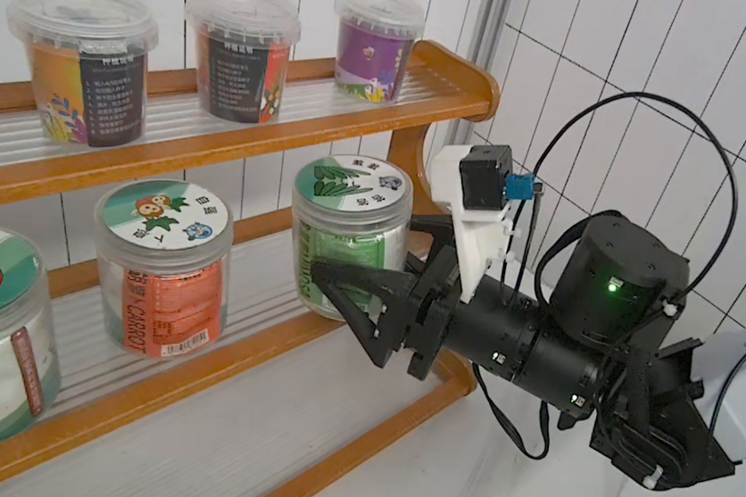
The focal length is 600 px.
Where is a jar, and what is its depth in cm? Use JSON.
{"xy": [163, 222], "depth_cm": 37.1}
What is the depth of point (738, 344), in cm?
35.7
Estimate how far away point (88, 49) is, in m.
0.294
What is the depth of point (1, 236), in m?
0.333
